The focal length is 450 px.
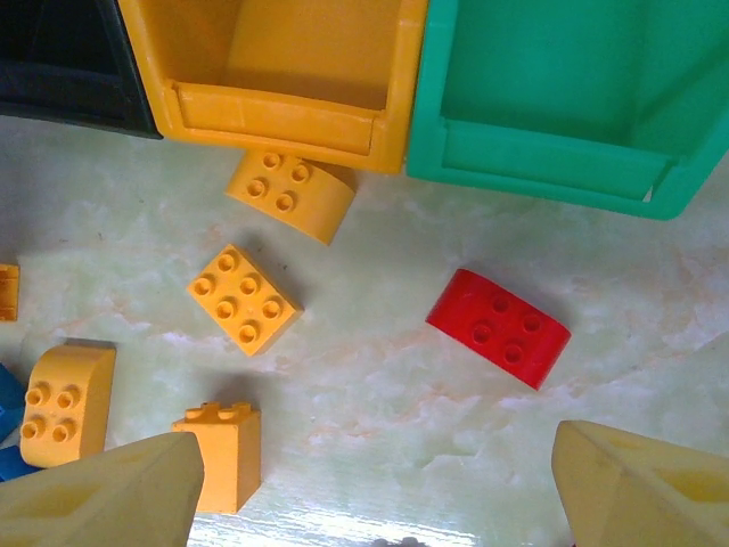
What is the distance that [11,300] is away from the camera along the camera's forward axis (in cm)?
24.4

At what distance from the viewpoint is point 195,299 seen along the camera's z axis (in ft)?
0.712

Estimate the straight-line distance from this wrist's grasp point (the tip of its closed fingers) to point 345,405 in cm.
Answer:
13.5

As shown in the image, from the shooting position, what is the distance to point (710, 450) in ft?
0.678

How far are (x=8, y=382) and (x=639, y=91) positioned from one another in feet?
1.173

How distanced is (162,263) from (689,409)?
0.276m

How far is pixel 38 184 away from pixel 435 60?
0.234 metres

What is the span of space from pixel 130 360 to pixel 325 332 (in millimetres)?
107

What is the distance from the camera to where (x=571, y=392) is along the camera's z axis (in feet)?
0.705

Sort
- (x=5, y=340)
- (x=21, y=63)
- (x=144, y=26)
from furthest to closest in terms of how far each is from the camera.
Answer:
(x=5, y=340), (x=21, y=63), (x=144, y=26)

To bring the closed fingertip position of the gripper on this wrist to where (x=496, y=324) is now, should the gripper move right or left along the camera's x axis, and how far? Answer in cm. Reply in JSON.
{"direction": "right", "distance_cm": 5.7}

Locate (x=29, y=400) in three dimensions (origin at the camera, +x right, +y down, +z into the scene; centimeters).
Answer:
(-16.7, 6.2, 21.6)

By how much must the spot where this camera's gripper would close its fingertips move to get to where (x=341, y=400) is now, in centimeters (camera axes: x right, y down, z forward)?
(-1.5, 2.7, 13.1)

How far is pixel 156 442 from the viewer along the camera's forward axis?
0.274 feet

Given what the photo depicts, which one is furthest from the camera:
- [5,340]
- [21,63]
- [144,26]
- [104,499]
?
[5,340]

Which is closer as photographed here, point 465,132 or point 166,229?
point 465,132

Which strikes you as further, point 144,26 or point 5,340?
point 5,340

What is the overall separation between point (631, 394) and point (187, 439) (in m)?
0.207

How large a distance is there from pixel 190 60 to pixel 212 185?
62 mm

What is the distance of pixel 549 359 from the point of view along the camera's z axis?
0.669ft

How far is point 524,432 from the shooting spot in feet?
0.705

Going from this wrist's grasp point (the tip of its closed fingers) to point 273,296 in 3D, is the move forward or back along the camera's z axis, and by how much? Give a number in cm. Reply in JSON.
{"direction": "forward", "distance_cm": 12.1}

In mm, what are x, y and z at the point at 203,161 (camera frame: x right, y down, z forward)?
(-91, -63, 245)

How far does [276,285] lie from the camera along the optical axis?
219 millimetres

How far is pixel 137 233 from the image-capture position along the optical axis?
9.59 inches

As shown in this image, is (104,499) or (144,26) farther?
(144,26)

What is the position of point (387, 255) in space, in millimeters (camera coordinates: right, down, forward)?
(10, -10, 230)
